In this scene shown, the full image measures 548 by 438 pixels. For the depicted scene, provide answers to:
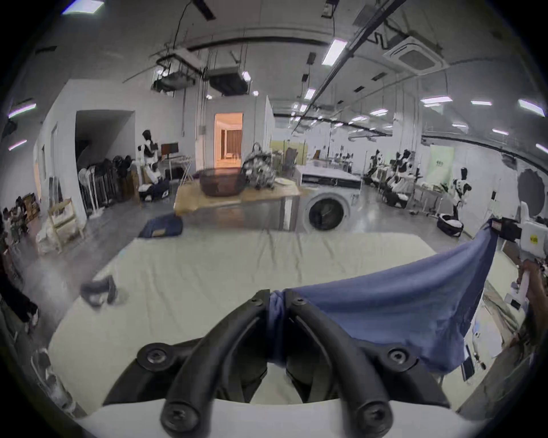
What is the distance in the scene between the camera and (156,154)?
2.841 meters

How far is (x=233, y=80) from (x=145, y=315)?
5.755 meters

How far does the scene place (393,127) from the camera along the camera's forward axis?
476.1 centimetres

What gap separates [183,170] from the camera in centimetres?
454.5

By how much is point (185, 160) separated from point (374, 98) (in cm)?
837.3

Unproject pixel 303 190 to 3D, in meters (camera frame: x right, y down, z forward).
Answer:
(0.235, -0.230, 1.265)

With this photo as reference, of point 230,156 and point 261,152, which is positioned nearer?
point 261,152

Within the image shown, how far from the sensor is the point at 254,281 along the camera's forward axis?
601mm

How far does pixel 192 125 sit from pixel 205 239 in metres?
5.811

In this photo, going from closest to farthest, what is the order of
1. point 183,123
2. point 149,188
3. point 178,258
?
1. point 178,258
2. point 149,188
3. point 183,123

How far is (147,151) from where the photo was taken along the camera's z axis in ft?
8.351

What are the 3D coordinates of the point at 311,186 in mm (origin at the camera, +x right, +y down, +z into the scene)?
(328, -290, 1378)

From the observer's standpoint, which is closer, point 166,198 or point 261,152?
point 261,152

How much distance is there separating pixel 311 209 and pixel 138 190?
3.585 m

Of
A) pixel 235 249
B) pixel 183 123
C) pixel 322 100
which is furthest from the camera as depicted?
pixel 322 100

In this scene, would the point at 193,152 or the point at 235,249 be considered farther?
the point at 193,152

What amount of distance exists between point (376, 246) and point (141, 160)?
4004 millimetres

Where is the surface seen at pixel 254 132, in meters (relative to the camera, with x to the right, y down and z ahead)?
(-0.743, -3.285, 5.527)

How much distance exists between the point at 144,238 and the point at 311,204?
132.5 centimetres

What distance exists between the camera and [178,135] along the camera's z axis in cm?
472.3

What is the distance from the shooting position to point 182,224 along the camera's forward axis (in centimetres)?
92.4

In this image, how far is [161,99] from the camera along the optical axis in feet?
11.279

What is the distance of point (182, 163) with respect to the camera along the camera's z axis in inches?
180.53
